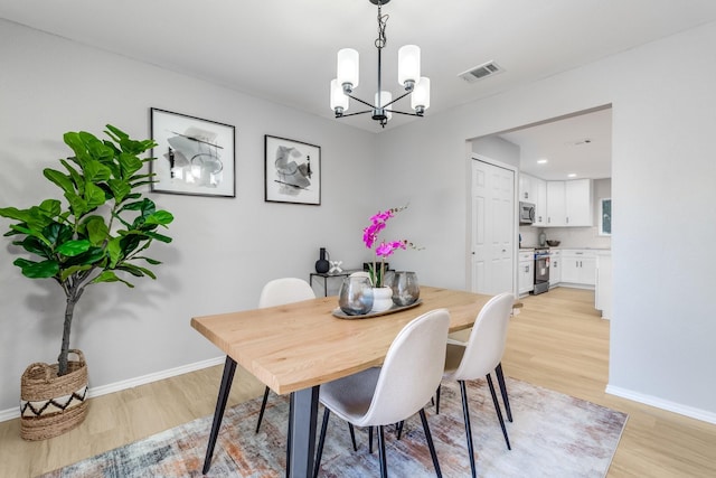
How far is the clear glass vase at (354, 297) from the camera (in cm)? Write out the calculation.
Opposite edges: (355, 272), (355, 316)
True size ~ 22.8 cm
Apparent size = 316 - 272 = 44 px
Focal length ~ 330 px
Depth = focal length * true size / apparent size = 330 * 22.8 / 44 = 171.0 cm
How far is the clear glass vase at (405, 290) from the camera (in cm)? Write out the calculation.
Opposite edges: (405, 271), (405, 306)
True size ~ 20.8 cm
Apparent size = 306 - 271 = 35 px
Depth = focal length * true size / apparent size = 330 * 20.8 / 35 = 196.1 cm
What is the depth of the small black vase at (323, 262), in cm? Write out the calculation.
Opposite edges: (322, 247), (322, 274)
True size ~ 28.8 cm
Apparent size = 274 - 247 = 27 px
Depth = focal length * true size / apparent size = 330 * 28.8 / 27 = 352.0 cm
